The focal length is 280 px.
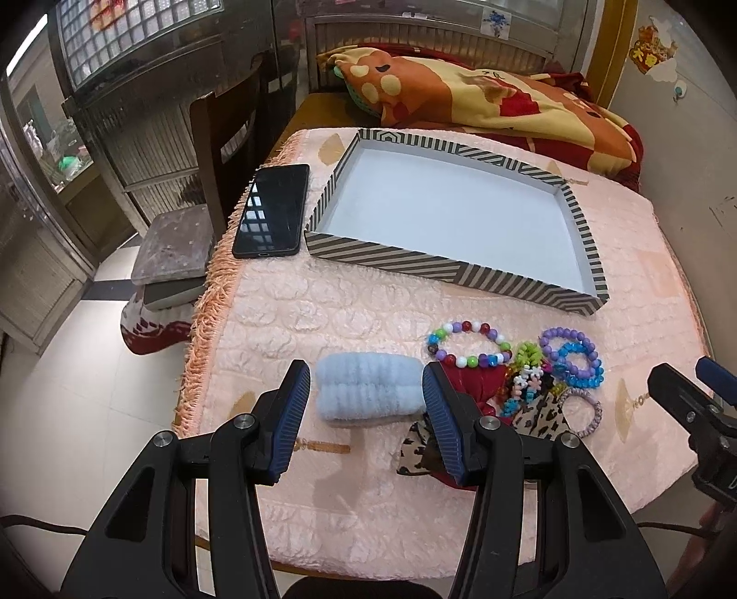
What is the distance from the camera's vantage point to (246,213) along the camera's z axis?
303mm

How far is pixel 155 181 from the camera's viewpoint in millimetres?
767

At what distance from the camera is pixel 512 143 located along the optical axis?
1.283ft

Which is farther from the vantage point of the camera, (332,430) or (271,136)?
(271,136)

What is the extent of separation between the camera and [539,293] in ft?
0.790

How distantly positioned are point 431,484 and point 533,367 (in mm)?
128

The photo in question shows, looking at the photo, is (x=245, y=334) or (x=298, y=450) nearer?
(x=298, y=450)

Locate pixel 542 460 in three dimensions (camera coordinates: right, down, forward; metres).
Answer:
(0.052, 0.047, 0.062)

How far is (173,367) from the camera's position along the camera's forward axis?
0.991 meters

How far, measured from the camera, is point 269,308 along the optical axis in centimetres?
25.1

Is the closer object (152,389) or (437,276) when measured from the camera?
(437,276)

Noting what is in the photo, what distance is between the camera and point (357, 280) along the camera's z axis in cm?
26.8

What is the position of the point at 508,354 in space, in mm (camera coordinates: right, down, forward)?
(122, 45, 217)

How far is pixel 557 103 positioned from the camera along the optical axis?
0.346 meters

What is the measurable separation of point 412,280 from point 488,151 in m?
0.244

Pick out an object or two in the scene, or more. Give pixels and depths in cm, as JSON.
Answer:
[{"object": "fluffy light-blue scrunchie", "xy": [371, 384], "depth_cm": 18.7}, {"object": "striped tray", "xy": [382, 255], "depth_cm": 25.6}, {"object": "desk", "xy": [368, 295], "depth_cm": 26.1}, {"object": "black phone", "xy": [272, 210], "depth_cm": 30.7}]

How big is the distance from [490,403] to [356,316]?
5.45 inches

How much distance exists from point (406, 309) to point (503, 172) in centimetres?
28.0
